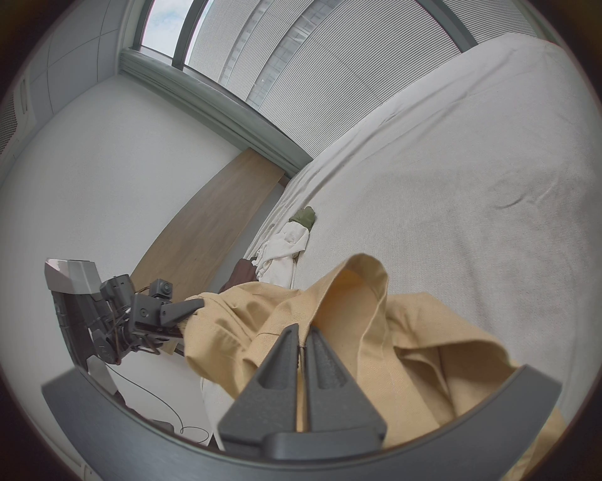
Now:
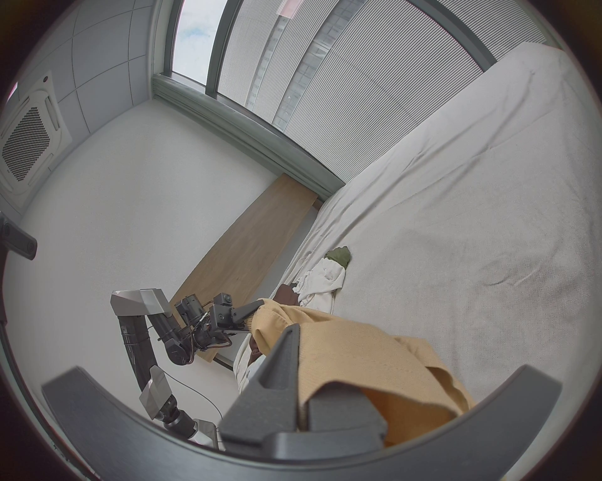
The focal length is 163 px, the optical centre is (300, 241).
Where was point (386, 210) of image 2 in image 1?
[355, 166]
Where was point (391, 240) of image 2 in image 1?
[362, 189]
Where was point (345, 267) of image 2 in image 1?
[309, 228]
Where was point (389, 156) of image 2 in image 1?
[360, 125]
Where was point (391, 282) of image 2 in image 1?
[365, 231]
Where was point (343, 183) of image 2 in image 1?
[312, 159]
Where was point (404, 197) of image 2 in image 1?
[375, 150]
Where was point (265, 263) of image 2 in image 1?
[226, 242]
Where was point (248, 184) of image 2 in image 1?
[209, 158]
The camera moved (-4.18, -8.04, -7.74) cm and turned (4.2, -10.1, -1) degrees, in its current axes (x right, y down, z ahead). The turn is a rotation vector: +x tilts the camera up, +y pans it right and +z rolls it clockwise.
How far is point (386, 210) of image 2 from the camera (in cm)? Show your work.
In image 1: (355, 166)
Lens distortion: too large to triangulate
Depth ≈ 48.2 cm
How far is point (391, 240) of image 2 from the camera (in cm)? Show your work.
In image 1: (362, 189)
Lens distortion: too large to triangulate
Depth ≈ 38.1 cm
